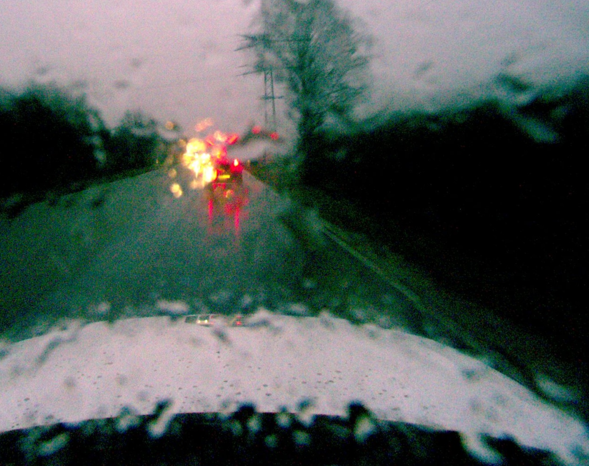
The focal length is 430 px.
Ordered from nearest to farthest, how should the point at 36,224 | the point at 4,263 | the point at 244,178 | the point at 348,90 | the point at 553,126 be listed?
the point at 4,263
the point at 553,126
the point at 36,224
the point at 244,178
the point at 348,90

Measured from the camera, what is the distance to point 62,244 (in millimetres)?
6805

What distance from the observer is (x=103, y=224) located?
8.87m

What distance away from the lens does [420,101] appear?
12.0 metres

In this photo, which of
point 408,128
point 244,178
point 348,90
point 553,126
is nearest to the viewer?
point 553,126

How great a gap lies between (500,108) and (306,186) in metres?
9.71

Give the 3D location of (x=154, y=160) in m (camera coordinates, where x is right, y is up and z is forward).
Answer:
(-14.42, 7.17, 42.06)

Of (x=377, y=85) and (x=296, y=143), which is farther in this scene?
(x=296, y=143)

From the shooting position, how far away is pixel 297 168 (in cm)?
2675

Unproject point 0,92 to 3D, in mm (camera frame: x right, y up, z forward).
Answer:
(-14944, 6836, 18883)

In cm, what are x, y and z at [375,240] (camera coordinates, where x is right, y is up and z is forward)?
(136, -8, 803)

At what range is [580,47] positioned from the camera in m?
6.34

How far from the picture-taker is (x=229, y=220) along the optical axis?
696 inches

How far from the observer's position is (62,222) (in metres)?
9.07

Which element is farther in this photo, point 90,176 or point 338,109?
point 90,176

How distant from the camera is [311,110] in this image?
25878 millimetres

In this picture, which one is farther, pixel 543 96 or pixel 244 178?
pixel 244 178

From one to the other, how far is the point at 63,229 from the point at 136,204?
3957mm

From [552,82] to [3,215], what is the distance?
11921 millimetres

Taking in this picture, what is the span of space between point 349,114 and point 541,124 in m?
17.0

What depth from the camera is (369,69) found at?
80.3 ft

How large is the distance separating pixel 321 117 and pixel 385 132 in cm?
1239

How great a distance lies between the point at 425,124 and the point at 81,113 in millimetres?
25938
